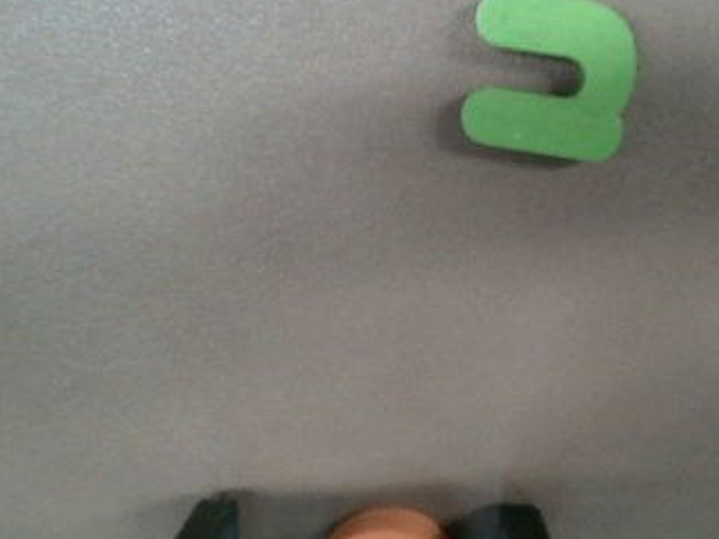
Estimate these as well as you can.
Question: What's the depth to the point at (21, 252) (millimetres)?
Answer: 155 mm.

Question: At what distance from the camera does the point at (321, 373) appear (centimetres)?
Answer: 15.2 cm.

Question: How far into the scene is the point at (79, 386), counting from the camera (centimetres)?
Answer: 16.0 cm.

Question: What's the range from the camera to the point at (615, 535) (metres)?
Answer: 0.151 m.

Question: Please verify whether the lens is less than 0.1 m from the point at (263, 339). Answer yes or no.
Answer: No.

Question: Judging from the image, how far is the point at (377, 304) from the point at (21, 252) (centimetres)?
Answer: 6.3 cm.

